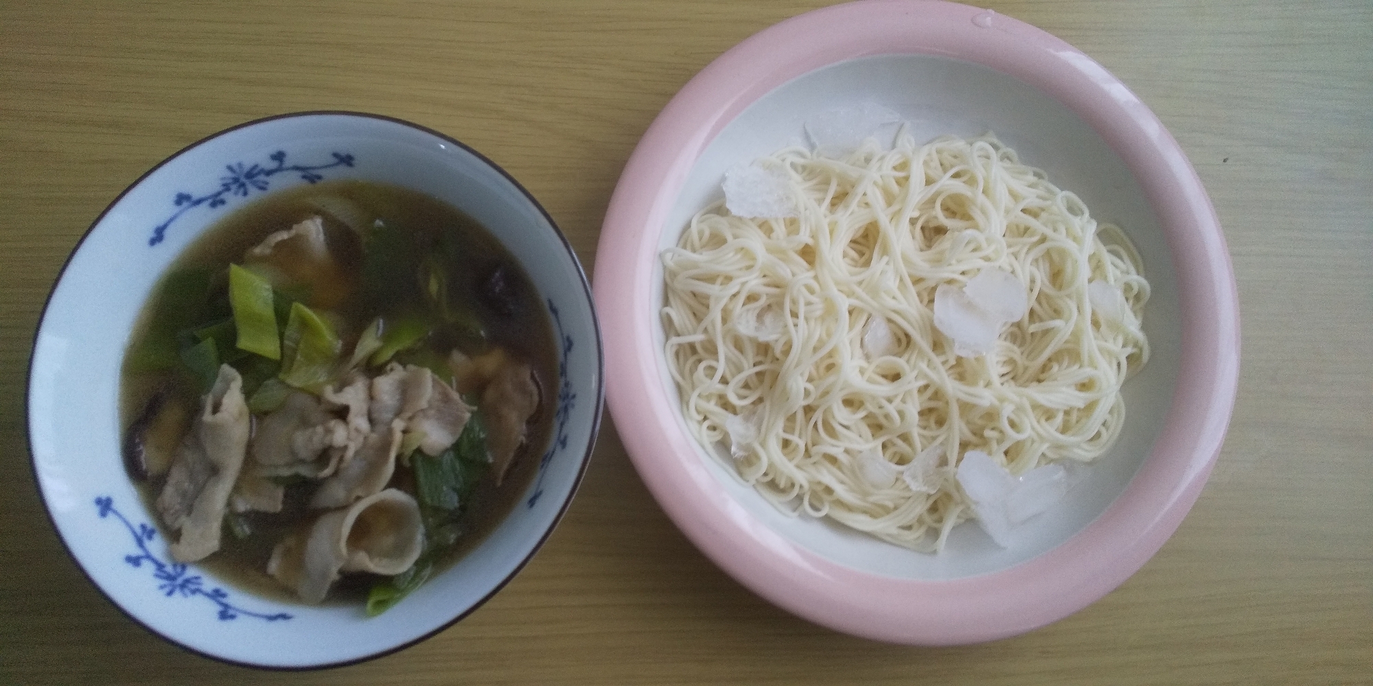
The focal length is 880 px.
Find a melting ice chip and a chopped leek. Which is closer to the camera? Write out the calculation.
Melting ice chip: pixel (1008, 492), depth ≈ 29.1 cm
Chopped leek: pixel (252, 313), depth ≈ 24.6 cm
Depths: 24.6 < 29.1
Closer to the camera: chopped leek
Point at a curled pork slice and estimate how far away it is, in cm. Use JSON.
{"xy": [206, 469], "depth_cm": 24.3}
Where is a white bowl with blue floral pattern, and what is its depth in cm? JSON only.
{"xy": [110, 322], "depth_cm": 23.8}
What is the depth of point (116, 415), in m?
0.241
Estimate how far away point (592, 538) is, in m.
0.284
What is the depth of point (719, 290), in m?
0.303
